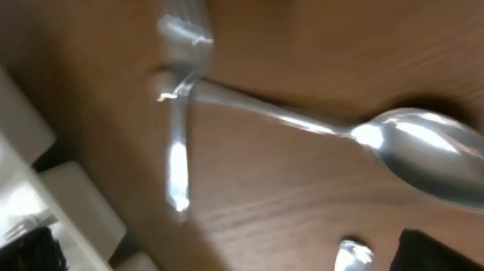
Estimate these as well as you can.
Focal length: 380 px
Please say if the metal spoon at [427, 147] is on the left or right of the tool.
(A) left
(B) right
(B)
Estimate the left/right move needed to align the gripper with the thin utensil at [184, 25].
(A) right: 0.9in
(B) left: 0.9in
(B)
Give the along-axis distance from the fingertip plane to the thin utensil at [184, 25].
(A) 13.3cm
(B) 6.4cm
(A)
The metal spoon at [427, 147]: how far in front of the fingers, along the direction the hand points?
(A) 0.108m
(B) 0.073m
(B)
